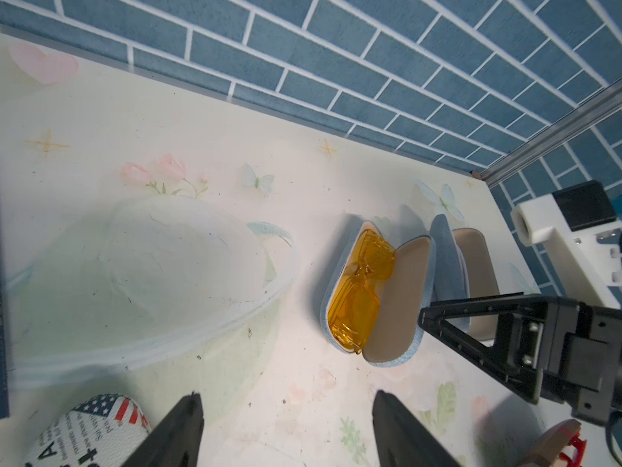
### Find the depth of point 474,20.
14.3 inches

### Find the depth of the newsprint case near 91,428.
5.1 inches

### Find the depth of point 315,105.
16.5 inches

### Find the depth of point 213,281.
9.2 inches

### Find the depth of point 475,425.
12.6 inches

